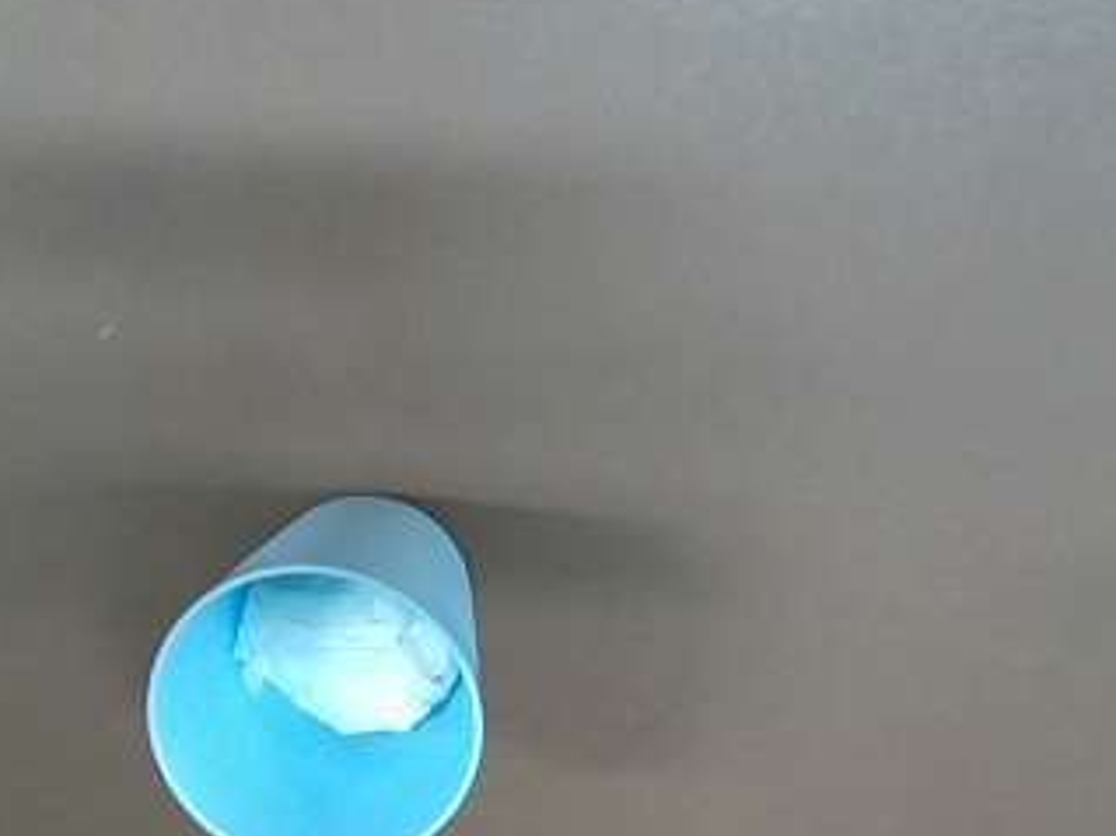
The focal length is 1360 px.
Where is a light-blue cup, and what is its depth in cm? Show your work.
Position in the image: (313, 799)
Opposite edges: (152, 685), (477, 685)
Size in the image = 477 - 152 = 325 px
Physical size ≈ 8.1 cm
Depth = focal length * physical size / size in the image = 1360 * 8.1 / 325 = 33.9 cm
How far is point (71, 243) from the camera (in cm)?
36.1
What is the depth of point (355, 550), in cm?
32.3
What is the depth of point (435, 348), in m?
0.365
